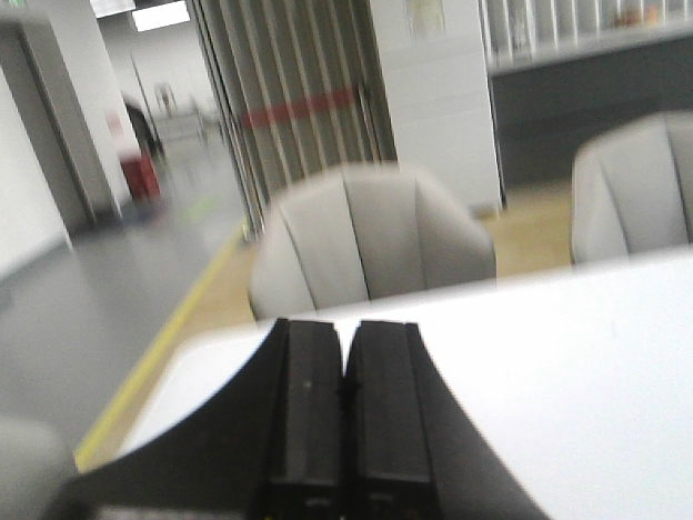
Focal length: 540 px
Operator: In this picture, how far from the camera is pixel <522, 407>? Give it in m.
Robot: 0.603 meters
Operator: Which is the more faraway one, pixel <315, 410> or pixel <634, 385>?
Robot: Pixel <634, 385>
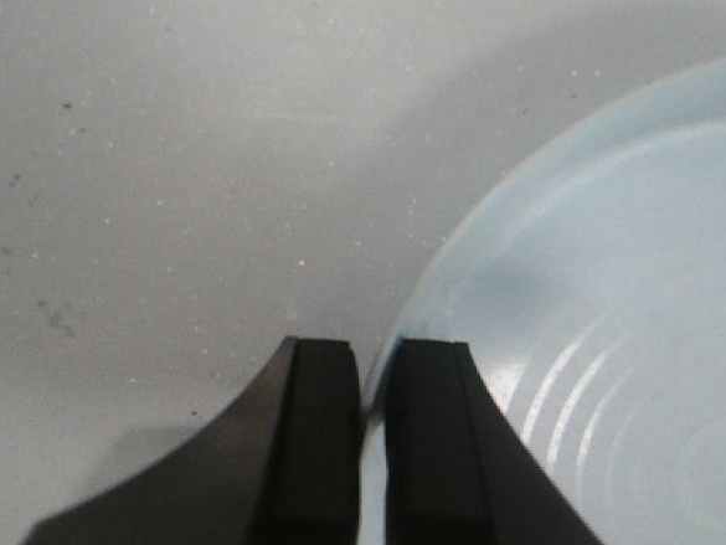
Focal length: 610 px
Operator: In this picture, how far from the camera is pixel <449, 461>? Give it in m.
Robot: 0.080 meters
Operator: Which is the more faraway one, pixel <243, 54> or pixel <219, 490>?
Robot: Pixel <243, 54>
